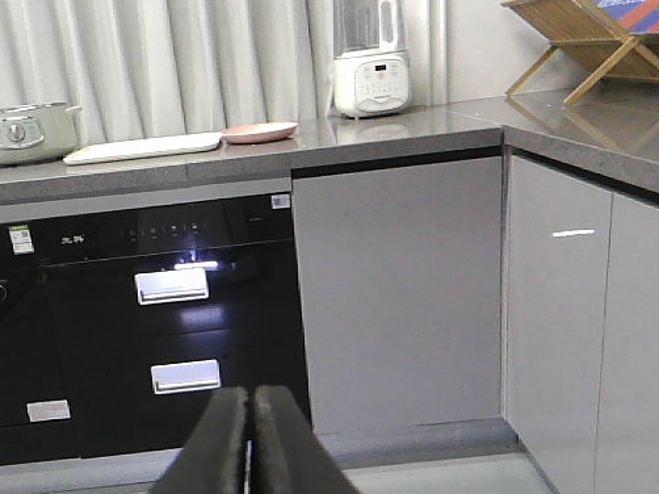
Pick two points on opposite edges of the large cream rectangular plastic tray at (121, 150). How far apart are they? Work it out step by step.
Actual span ≈ 38.4 cm
Opposite edges: (65, 156), (219, 140)
Span in pixels = √((219 - 65)² + (156 - 140)²) = 155 px
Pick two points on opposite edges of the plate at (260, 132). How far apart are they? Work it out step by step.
Actual span ≈ 17.4 cm
Opposite edges: (224, 137), (294, 128)
Span in pixels = √((294 - 224)² + (137 - 128)²) = 71 px
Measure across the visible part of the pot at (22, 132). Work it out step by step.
Actual span ≈ 13.2 cm
Opposite edges: (19, 107), (27, 162)
Span in pixels = √((27 - 19)² + (162 - 107)²) = 56 px
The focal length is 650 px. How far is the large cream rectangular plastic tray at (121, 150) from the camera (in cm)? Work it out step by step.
Depth = focal length · actual span / span in pixels = 650 · 38.4 / 155 = 161.0 cm
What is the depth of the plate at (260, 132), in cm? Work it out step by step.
Depth = focal length · actual span / span in pixels = 650 · 17.4 / 71 = 159.3 cm
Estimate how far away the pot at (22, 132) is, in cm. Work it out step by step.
Depth = focal length · actual span / span in pixels = 650 · 13.2 / 56 = 153.2 cm
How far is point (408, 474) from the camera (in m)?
1.633
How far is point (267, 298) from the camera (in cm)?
153.2
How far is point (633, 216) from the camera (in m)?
0.953
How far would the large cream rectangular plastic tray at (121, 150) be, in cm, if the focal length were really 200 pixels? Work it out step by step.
Depth = focal length · actual span / span in pixels = 200 · 38.4 / 155 = 49.5 cm
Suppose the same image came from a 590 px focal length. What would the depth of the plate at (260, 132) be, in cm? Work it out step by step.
Depth = focal length · actual span / span in pixels = 590 · 17.4 / 71 = 144.6 cm
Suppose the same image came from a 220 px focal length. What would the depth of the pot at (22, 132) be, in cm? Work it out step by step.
Depth = focal length · actual span / span in pixels = 220 · 13.2 / 56 = 51.9 cm
